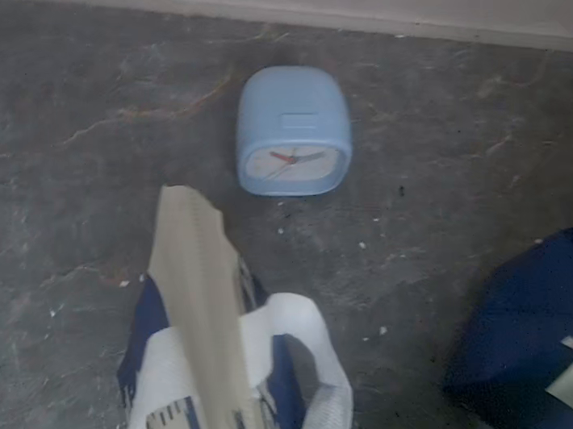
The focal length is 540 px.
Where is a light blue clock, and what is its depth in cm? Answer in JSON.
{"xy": [295, 129], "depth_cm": 41.6}
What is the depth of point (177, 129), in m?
0.52
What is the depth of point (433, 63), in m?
0.57
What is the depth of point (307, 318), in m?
0.32
